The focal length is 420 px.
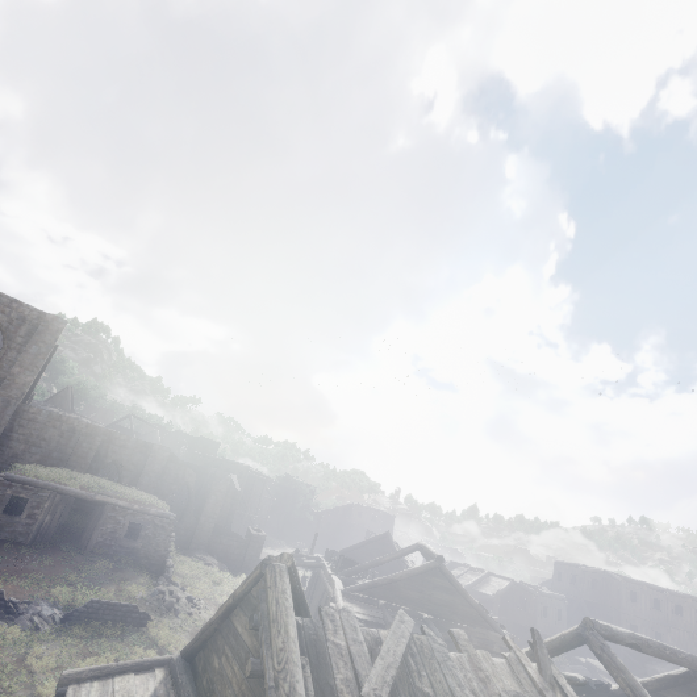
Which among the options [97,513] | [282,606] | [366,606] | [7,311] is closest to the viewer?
[282,606]

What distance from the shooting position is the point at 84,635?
50.2ft

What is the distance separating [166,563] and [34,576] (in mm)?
5945

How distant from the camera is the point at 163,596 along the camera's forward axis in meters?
19.4

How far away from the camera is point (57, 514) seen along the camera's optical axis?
68.5 ft

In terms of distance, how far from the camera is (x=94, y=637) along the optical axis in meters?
15.5

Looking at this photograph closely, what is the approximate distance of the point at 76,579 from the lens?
729 inches

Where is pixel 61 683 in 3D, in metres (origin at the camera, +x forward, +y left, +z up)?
(9.03, 6.34, -7.42)

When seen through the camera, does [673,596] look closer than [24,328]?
No

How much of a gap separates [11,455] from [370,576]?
80.9ft

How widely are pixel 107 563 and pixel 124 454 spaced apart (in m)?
10.9

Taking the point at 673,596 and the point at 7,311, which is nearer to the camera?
the point at 7,311

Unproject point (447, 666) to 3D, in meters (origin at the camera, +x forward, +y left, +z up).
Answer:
(7.77, -1.88, -6.04)

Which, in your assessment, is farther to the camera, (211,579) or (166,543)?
(211,579)

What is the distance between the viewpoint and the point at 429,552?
2214 cm

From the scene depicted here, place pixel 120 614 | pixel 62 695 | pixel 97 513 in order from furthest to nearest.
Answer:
pixel 97 513
pixel 120 614
pixel 62 695

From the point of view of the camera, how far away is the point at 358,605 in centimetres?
1904

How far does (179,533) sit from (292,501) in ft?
147

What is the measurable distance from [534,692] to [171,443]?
7263 centimetres

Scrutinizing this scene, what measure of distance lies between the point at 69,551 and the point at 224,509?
21838 mm

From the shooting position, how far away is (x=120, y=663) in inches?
382

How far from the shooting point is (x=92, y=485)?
2256cm

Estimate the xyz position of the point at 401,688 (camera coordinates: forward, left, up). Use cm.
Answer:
(689, -89, -574)
